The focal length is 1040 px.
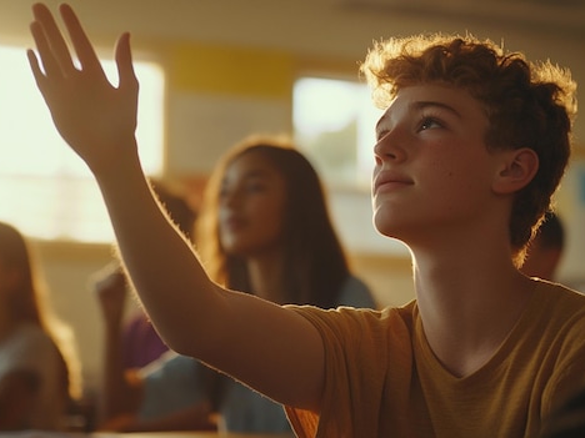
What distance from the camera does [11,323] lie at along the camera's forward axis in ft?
9.57

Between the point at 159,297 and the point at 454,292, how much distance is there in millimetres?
364

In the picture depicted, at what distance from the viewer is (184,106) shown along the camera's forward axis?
5359 millimetres

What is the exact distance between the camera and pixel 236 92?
5487 millimetres

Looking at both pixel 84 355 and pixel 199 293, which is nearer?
pixel 199 293

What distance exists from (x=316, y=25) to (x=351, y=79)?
35 centimetres

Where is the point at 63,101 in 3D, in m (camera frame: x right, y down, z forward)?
(-0.24, -0.12, 1.09)

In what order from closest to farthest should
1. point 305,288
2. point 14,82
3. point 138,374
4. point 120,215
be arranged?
1. point 120,215
2. point 305,288
3. point 138,374
4. point 14,82

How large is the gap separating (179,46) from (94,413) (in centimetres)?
218

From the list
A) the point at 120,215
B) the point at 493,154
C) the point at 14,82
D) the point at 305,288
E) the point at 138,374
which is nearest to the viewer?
the point at 120,215

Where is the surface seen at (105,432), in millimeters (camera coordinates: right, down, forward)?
(-512, 586, 2872)

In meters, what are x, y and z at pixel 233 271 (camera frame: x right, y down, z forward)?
(-0.14, 0.13, 2.54)

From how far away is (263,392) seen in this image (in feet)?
3.99

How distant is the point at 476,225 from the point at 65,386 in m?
1.85

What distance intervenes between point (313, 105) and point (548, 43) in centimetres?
151

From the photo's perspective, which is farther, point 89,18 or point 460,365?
point 89,18

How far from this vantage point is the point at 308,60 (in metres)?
5.60

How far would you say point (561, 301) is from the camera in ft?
3.96

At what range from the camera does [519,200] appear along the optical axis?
133 cm

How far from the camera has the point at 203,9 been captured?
5436 millimetres

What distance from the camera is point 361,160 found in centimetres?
577

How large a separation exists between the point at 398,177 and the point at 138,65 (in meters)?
4.24

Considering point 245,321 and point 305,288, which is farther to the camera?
point 305,288
